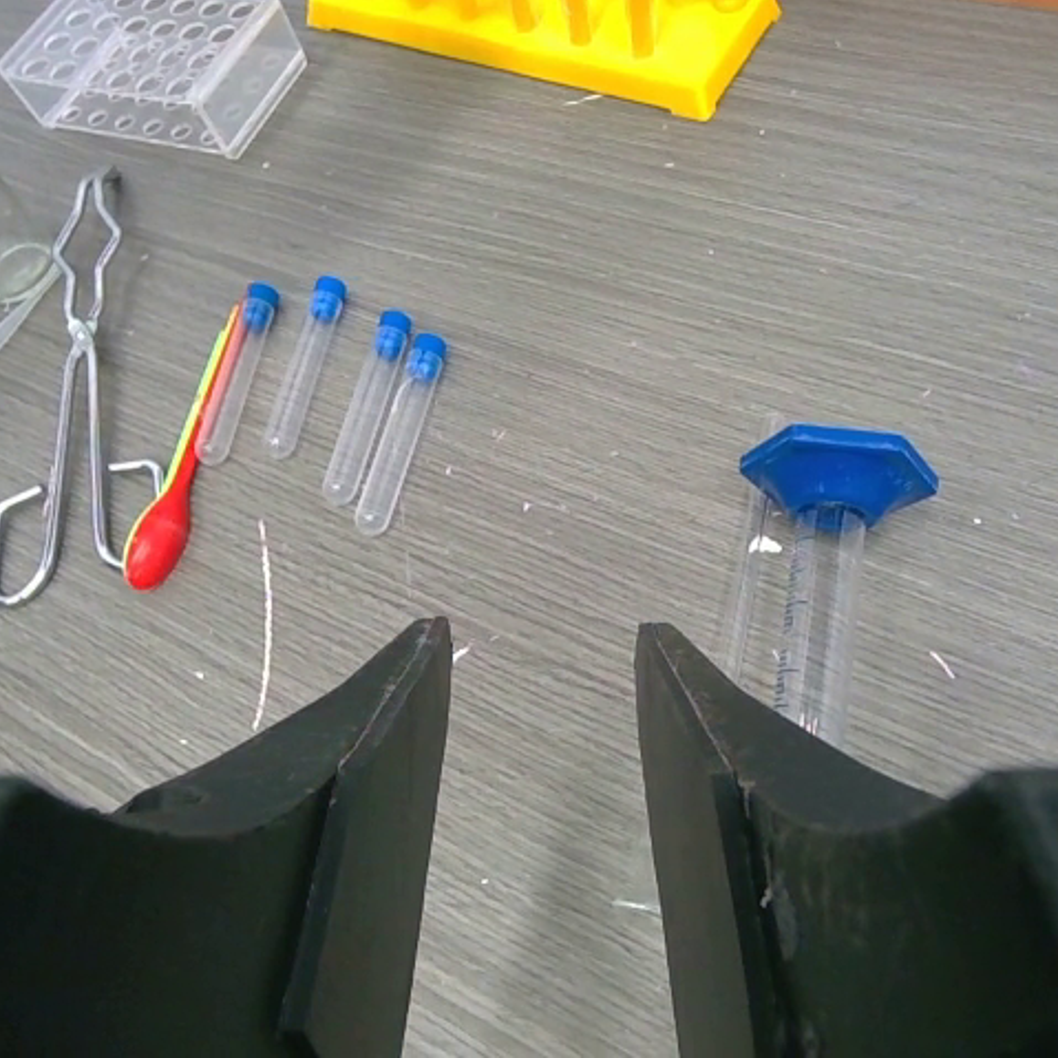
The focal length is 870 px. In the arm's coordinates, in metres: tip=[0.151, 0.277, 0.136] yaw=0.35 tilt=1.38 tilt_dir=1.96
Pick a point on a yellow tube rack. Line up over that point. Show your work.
Yellow tube rack: pixel (670, 54)
Where the gripper would land: (627, 795)
Gap right in the picture: about 0.034 m
Gap up in the picture: about 0.313 m
Picture right, in the arm's axes = (cos(yaw), sin(yaw)) = (cos(0.35), sin(0.35)) = (0.939, 0.343)
Picture up, in the arm's axes = (-sin(yaw), cos(yaw)) = (-0.343, 0.939)
Move = gap right * picture right + gap up * picture up = 0.034 * (0.939, 0.343) + 0.313 * (-0.343, 0.939) = (-0.075, 0.306) m
Target = tip + move = (0.151, 0.277) + (-0.075, 0.306) = (0.076, 0.583) m
Distance to move = sqrt((-0.075)^2 + 0.306^2) = 0.315 m
Already lined up (within 0.02 m)? 0.315 >= 0.02, so no
